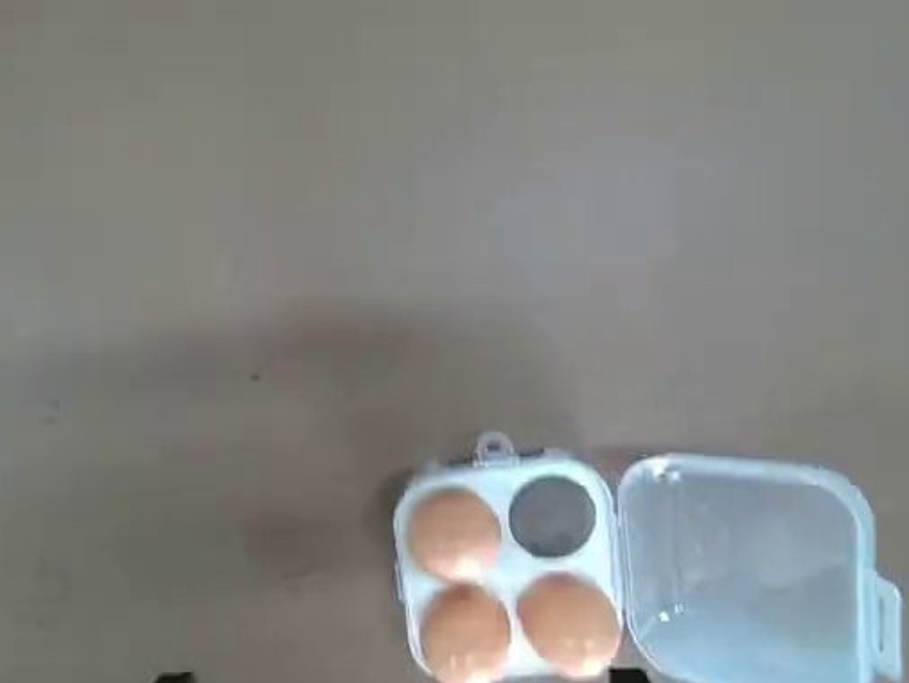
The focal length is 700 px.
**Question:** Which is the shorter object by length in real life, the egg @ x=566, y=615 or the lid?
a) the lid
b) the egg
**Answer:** b) the egg

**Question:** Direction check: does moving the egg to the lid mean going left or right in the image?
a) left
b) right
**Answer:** b) right

